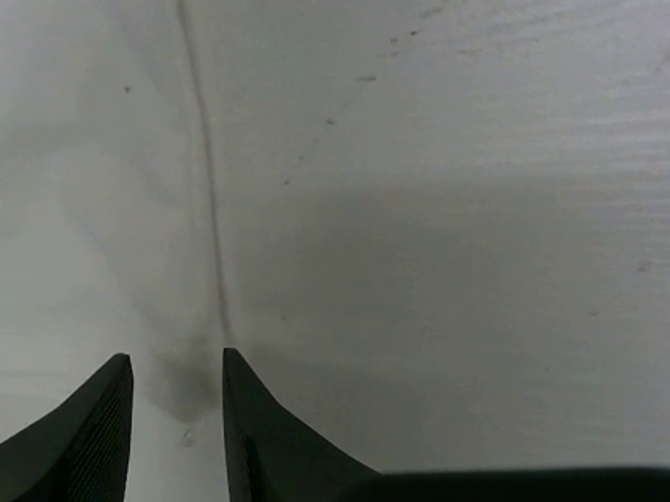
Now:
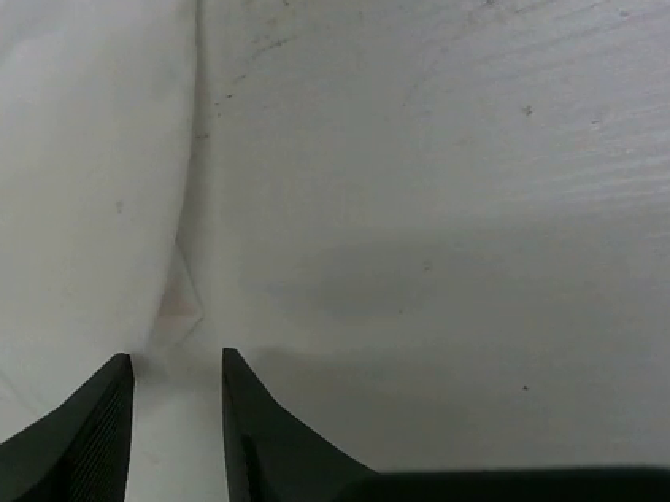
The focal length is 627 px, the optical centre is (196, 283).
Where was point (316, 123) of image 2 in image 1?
[531, 79]
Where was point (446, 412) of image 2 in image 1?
[630, 432]
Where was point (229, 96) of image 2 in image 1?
[415, 32]
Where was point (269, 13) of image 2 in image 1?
out of view
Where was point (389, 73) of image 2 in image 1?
[648, 27]
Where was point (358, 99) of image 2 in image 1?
[595, 55]
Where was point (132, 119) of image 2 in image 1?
[274, 47]
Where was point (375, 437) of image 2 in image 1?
[530, 449]
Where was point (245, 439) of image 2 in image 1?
on the gripper
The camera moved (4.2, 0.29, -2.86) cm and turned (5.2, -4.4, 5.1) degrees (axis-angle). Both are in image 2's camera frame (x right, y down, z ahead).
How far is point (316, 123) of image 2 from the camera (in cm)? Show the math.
Match in image 1: (531, 79)
Lens distortion: small
Without the rotation = (531, 79) rotated by (-5.2, 4.4, -5.1) degrees = (567, 102)
Parallax in x = 567 - 316 = 251 px
Pixels from centre = 567 - 196 = 371 px
Depth = (focal length * move right - pixels from centre * move ahead) / parallax = (627 * 4.2 - 371 * (-2.86)) / 251 = (2633.4 - (-1061.06)) / 251 = 3694.46 / 251 = 14.7 cm
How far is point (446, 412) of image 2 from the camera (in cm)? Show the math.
Match in image 1: (630, 432)
Lens distortion: too large to triangulate
Depth: about 14.3 cm
